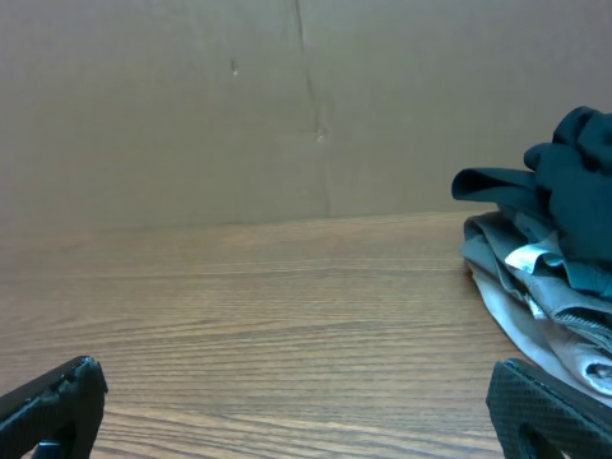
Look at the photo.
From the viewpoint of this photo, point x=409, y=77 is 53.4 cm away.
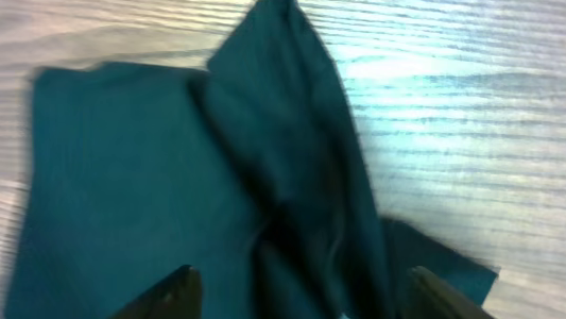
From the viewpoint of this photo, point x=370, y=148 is 21.4 cm away.
